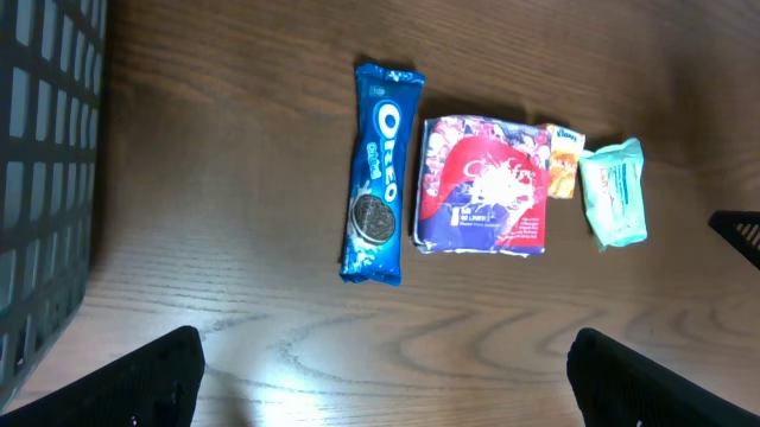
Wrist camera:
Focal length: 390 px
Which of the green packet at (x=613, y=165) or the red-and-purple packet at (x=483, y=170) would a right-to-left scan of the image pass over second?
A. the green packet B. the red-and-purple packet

B

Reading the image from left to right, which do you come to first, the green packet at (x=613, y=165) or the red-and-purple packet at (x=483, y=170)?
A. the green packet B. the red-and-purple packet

B

